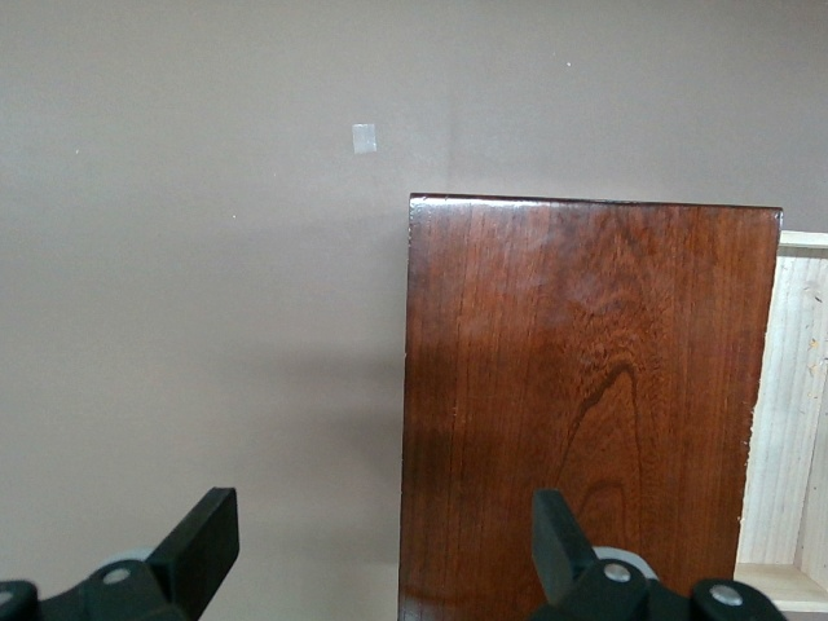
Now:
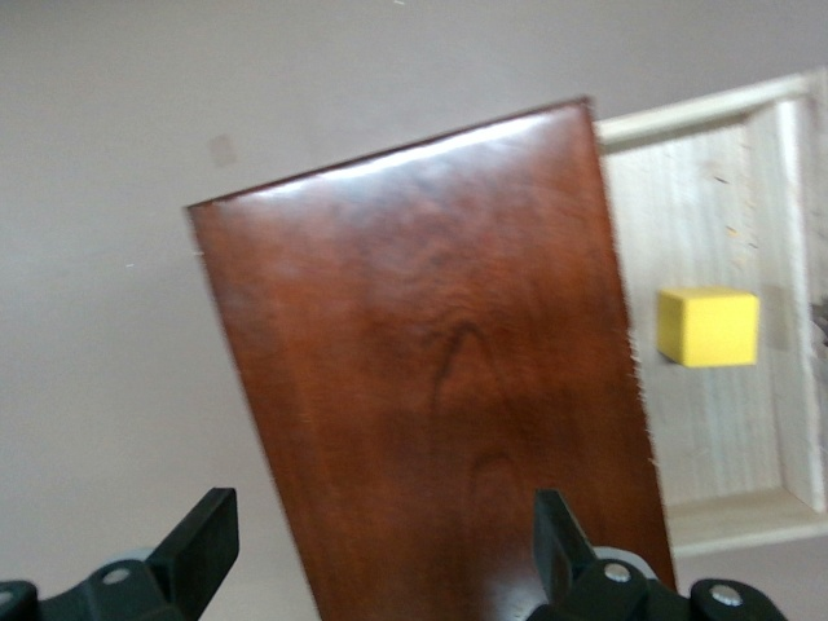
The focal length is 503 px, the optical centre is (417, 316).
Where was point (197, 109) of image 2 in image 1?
[354, 93]
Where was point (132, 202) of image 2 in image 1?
[259, 158]
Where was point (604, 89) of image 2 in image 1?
[715, 192]
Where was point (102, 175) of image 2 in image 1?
[238, 124]
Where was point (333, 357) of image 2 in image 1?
[500, 363]
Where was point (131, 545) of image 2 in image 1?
[136, 493]
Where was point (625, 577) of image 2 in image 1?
on the gripper
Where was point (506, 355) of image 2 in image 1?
[649, 399]
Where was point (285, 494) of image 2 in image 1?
[408, 477]
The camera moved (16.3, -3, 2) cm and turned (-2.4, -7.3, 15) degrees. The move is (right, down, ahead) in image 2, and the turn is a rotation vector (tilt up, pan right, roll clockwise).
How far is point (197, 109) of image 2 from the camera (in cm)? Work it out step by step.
In image 1: (354, 93)
Lens distortion: small
With the camera's turn undone = (354, 93) rotated by (2.4, 7.3, -15) degrees = (359, 87)
Disparity in x = 359 - 197 = 162 px
Pixels from centre = 359 - 417 = -58 px
Depth = (focal length * move right - pixels from centre * move ahead) / disparity = (503 * 16.3 - (-58) * 2) / 162 = (8198.9 - (-116)) / 162 = 8314.9 / 162 = 51.3 cm
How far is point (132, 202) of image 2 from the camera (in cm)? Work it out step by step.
In image 1: (259, 158)
Lens distortion: small
With the camera's turn undone = (259, 158) rotated by (2.4, 7.3, -15) degrees = (288, 178)
Disparity in x = 288 - 132 = 156 px
Pixels from centre = 288 - 417 = -129 px
Depth = (focal length * move right - pixels from centre * move ahead) / disparity = (503 * 16.3 - (-129) * 2) / 156 = (8198.9 - (-258)) / 156 = 8456.9 / 156 = 54.2 cm
